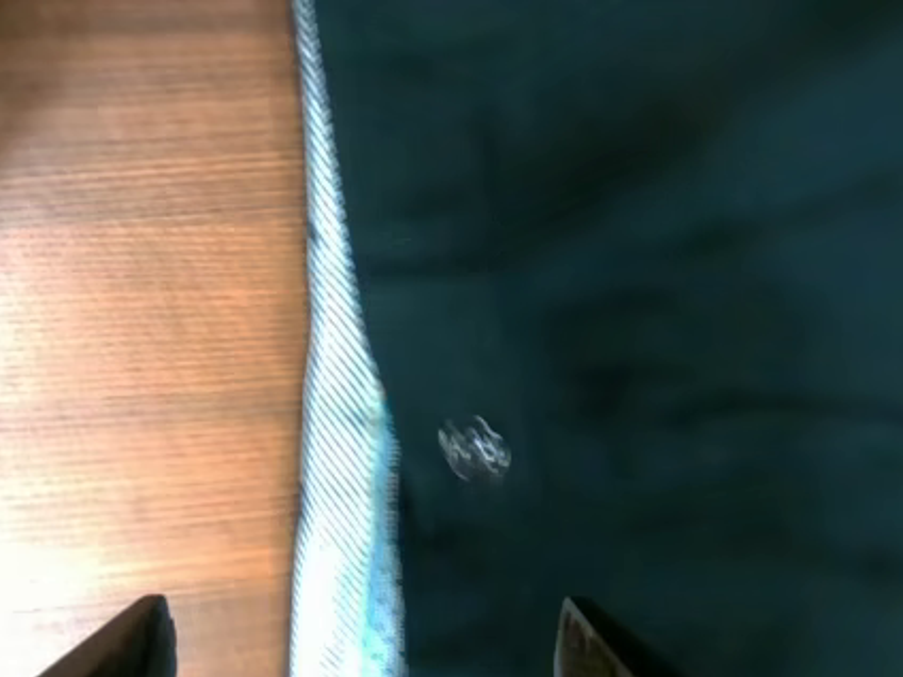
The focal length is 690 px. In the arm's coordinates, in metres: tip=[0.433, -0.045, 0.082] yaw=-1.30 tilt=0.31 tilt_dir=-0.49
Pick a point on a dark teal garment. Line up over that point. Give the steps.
Dark teal garment: pixel (699, 199)
Going straight down, the gripper lands at: (293, 432)
Offset right in the image: about 0.114 m
Offset up in the image: about 0.063 m
Image right, in the arm's axes = (cos(yaw), sin(yaw)) = (cos(-1.30), sin(-1.30)) = (0.267, -0.964)
Image up, in the arm's axes = (-sin(yaw), cos(yaw)) = (0.964, 0.267)
Move = offset right * image right + offset up * image up = 0.114 * (0.267, -0.964) + 0.063 * (0.964, 0.267) = (0.091, -0.093) m
Goal = tip + move = (0.433, -0.045) + (0.091, -0.093) = (0.524, -0.138) m
Length of the move = sqrt(0.091^2 + (-0.093)^2) = 0.130 m
Lined up to begin with (within 0.02 m)? 0.130 >= 0.02, so no
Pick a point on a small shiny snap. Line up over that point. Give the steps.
Small shiny snap: pixel (471, 446)
Going straight down, the gripper lands at: (293, 432)
Offset right in the image: about 0.049 m
Offset up in the image: about -0.005 m
Image right, in the arm's axes = (cos(yaw), sin(yaw)) = (cos(-1.30), sin(-1.30)) = (0.267, -0.964)
Image up, in the arm's axes = (-sin(yaw), cos(yaw)) = (0.964, 0.267)
Move = offset right * image right + offset up * image up = 0.049 * (0.267, -0.964) + (-0.005) * (0.964, 0.267) = (0.008, -0.049) m
Goal = tip + move = (0.433, -0.045) + (0.008, -0.049) = (0.441, -0.094) m
Length of the move = sqrt(0.008^2 + (-0.049)^2) = 0.050 m
Lined up to begin with (within 0.02 m)? 0.050 >= 0.02, so no
